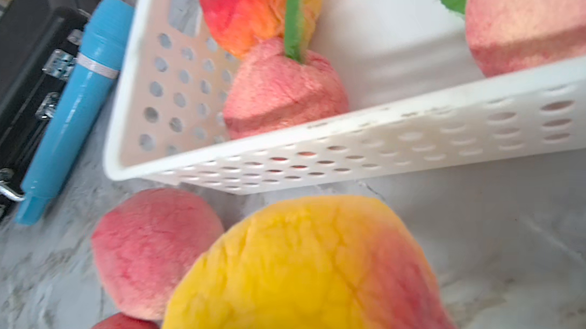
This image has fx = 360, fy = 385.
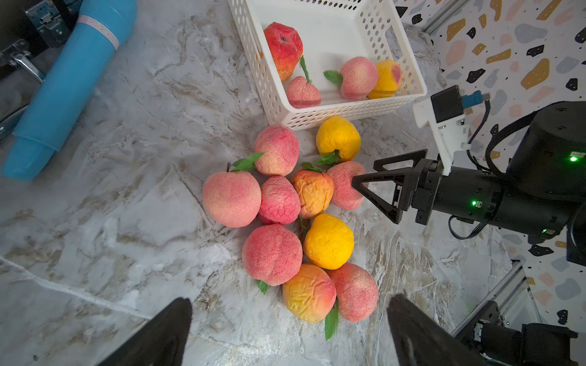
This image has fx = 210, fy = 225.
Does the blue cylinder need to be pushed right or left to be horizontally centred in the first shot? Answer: Right.
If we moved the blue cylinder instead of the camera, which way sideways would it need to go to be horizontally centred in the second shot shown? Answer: Right.
